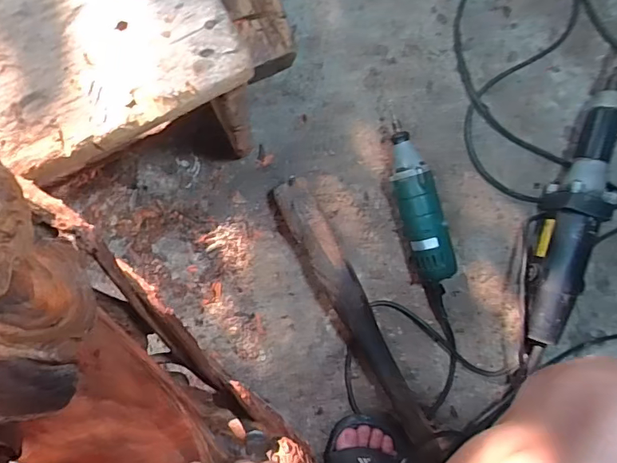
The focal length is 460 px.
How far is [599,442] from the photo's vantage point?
25.3 centimetres

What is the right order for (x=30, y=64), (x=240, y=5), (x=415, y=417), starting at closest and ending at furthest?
(x=30, y=64)
(x=240, y=5)
(x=415, y=417)

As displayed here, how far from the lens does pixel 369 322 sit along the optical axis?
58.7 centimetres

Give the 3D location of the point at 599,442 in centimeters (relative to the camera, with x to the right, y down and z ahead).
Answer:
(15.8, 11.4, 25.3)

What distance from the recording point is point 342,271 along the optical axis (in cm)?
56.4

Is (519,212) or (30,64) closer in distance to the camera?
(30,64)

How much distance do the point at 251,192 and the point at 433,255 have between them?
0.816 ft

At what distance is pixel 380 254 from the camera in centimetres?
62.9

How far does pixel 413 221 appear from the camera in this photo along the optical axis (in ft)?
1.92

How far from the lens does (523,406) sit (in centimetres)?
30.5

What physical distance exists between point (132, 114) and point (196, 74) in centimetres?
5.0

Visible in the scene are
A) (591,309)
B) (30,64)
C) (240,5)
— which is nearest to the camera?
(30,64)

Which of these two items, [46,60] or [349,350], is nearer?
[46,60]

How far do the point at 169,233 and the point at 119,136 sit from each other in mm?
307

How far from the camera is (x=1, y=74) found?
0.956 ft

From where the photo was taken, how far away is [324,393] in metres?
0.62

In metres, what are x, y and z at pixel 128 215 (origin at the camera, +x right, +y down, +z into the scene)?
(-0.235, -0.020, 0.590)

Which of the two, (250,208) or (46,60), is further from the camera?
(250,208)

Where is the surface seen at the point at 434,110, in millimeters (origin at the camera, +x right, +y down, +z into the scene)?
(170, -163, 621)

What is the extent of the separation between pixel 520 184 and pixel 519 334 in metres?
0.20

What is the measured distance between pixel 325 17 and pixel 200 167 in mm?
261

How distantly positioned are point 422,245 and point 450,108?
0.19 metres

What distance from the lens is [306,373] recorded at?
624mm
